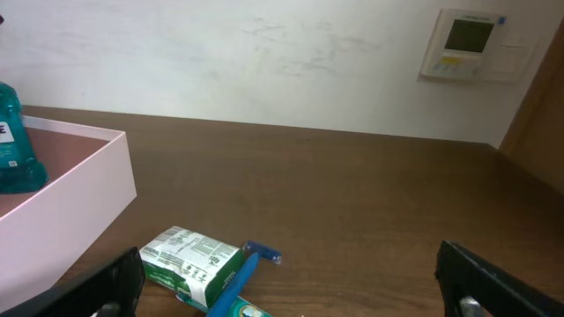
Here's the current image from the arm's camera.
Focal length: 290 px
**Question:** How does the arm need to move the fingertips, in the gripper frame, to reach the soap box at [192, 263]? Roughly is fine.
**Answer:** 76mm left, 116mm down, 114mm forward

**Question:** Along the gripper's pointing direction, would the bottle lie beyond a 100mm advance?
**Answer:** Yes

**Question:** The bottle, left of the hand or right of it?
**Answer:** Left

